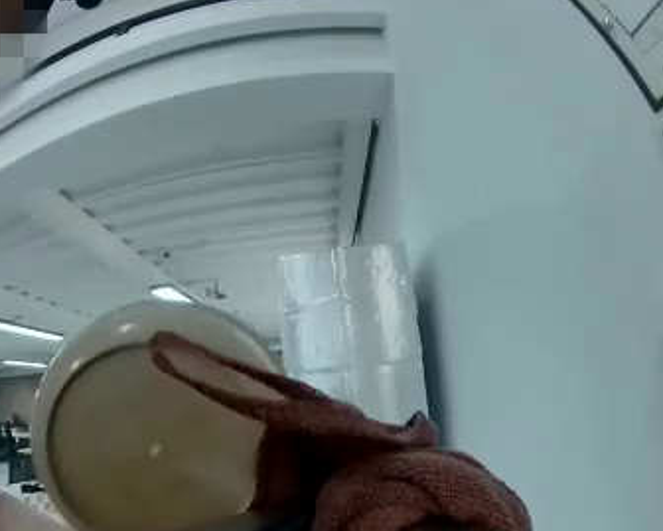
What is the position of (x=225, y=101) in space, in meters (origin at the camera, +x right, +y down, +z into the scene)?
(-0.394, -0.648, 1.129)

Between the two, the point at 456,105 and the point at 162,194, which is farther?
the point at 162,194

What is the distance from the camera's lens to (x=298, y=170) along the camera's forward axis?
1978 mm

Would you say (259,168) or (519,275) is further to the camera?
(259,168)

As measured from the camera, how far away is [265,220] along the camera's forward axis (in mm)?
2455

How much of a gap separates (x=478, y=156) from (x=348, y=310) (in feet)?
1.522

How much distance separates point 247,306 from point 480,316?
13.685 feet

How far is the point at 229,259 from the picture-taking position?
2.977 m

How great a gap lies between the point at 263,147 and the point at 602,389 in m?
1.845

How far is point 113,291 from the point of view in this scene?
317.1 cm

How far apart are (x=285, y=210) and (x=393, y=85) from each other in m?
1.384

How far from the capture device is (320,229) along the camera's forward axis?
268.0cm

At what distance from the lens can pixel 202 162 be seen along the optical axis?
178.0 centimetres

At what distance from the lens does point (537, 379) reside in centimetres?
38.2

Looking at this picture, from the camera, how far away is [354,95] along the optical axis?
116.9 cm

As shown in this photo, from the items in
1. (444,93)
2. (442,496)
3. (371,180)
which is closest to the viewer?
(442,496)

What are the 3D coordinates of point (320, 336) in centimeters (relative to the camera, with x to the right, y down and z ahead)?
(-2.8, 18.0, 75.3)
